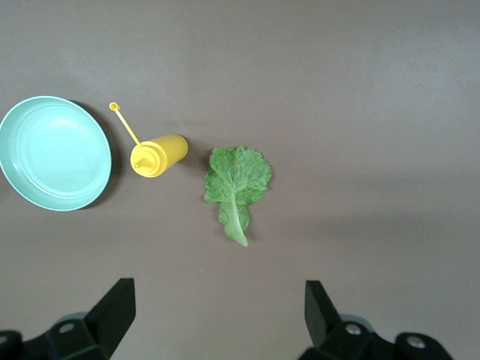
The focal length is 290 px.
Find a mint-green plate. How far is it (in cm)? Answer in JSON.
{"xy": [52, 152], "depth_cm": 51.2}
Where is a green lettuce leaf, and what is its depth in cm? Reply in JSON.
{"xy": [236, 184], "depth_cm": 49.6}
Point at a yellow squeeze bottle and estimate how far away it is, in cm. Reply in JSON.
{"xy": [158, 155], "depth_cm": 36.5}
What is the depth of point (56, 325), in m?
0.104
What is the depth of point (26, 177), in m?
0.517
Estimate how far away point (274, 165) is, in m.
0.509
